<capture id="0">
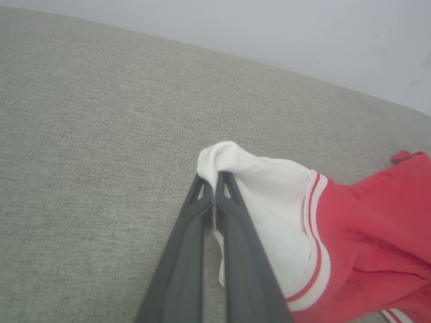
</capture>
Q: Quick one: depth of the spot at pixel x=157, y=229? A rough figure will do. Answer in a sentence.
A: It's about 0.17 m away.
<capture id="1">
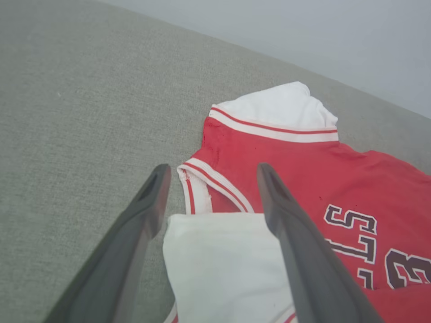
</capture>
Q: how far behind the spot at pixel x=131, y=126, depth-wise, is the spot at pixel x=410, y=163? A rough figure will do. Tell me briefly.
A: 0.11 m.
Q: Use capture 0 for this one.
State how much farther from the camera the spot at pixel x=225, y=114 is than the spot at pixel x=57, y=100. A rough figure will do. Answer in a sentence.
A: The spot at pixel x=225, y=114 sits 0.05 m further back.
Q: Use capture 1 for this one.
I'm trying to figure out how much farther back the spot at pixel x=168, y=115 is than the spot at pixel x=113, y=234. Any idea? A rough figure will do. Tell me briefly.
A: Estimated 0.18 m.
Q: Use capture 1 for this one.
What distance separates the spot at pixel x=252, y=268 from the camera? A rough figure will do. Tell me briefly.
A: Looks like 0.17 m.
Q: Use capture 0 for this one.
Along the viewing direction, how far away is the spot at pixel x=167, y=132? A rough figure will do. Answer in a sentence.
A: The camera is 0.23 m from the spot at pixel x=167, y=132.
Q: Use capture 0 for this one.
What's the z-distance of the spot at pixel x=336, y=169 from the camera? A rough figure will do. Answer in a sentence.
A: The depth is 0.26 m.
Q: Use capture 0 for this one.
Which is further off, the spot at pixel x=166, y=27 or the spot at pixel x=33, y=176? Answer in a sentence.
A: My answer is the spot at pixel x=166, y=27.
